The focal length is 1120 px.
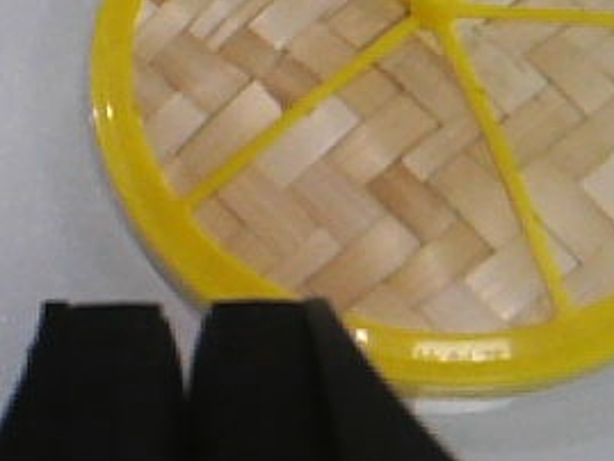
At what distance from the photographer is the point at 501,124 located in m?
0.34

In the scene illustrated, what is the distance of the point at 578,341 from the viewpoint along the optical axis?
332 mm

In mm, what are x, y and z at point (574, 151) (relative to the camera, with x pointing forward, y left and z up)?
(344, -78, 24)

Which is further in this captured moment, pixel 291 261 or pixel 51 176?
pixel 51 176

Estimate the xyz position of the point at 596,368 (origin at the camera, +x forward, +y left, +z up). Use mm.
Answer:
(338, -80, -38)

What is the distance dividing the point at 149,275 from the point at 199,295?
2.7 centimetres

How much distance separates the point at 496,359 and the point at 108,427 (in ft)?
0.80

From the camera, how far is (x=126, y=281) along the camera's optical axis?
1.171ft

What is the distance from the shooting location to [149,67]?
0.36 meters

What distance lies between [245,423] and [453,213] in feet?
0.79

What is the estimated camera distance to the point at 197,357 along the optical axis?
4.52 inches

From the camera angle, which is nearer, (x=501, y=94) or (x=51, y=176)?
(x=501, y=94)

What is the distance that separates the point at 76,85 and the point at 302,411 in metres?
0.30

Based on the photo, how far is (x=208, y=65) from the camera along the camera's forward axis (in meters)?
0.36

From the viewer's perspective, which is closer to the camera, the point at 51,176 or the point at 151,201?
the point at 151,201

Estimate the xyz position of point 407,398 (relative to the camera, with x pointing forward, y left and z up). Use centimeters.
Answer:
(34.6, -2.9, -4.8)

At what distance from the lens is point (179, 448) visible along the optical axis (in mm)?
98

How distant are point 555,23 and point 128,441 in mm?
290

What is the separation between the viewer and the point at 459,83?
34.4 centimetres

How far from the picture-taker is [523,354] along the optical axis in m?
0.33
